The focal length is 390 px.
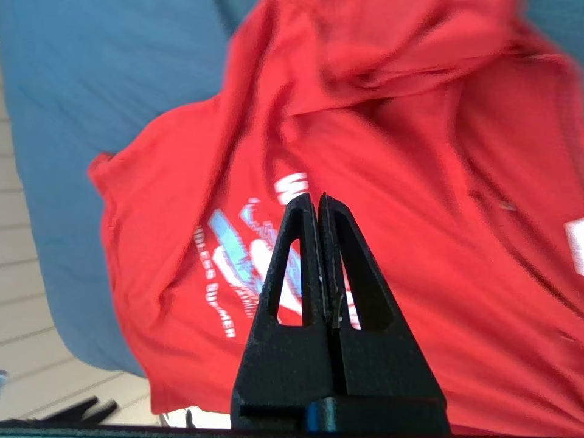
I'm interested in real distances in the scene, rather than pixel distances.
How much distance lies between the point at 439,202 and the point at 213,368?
0.309 meters

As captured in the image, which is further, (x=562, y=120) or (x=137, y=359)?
(x=137, y=359)

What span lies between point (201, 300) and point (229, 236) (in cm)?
9.2

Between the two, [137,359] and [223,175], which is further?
[137,359]

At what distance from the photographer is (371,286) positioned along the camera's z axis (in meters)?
0.097

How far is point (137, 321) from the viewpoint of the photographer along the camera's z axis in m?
0.504

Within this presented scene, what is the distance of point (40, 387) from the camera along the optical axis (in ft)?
4.279

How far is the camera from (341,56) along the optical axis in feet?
0.766

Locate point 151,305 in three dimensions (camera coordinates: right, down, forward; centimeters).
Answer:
(-17.1, 10.5, 47.2)

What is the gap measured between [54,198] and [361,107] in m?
0.586

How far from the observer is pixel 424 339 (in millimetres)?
265

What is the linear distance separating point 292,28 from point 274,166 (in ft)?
0.329

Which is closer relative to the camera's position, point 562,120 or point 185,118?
point 562,120

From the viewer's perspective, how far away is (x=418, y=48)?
0.691ft

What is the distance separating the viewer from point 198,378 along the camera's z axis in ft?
1.491

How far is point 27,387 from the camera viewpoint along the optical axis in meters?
1.272

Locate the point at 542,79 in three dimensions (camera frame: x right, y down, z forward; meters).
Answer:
(0.131, -0.073, 0.210)

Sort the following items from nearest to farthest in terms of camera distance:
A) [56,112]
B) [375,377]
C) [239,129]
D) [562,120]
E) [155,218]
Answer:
[375,377]
[562,120]
[239,129]
[155,218]
[56,112]

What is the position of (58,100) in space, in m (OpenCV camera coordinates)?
(-0.365, -0.184, 0.602)

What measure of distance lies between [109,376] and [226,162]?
1.457 meters

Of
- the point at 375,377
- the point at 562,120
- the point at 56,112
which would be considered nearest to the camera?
the point at 375,377

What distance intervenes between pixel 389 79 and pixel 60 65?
56.1 cm

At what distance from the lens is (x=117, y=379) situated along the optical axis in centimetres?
151.2
